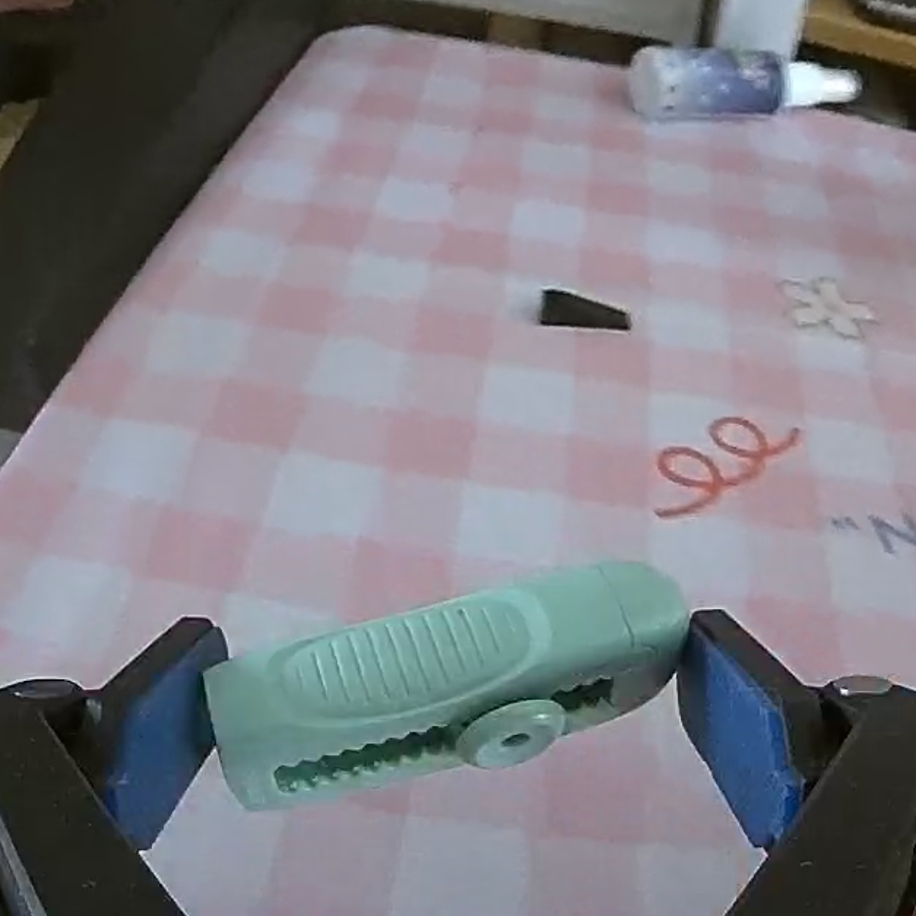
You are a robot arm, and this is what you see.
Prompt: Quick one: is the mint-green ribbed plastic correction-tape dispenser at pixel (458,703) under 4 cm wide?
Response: yes

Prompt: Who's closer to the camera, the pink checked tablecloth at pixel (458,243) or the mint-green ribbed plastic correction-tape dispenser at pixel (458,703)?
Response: the mint-green ribbed plastic correction-tape dispenser

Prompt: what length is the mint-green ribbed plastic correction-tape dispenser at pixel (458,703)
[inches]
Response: 2.3 in

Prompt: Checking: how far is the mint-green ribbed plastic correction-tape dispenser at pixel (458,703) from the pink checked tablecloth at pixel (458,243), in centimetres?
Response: 29.2 cm

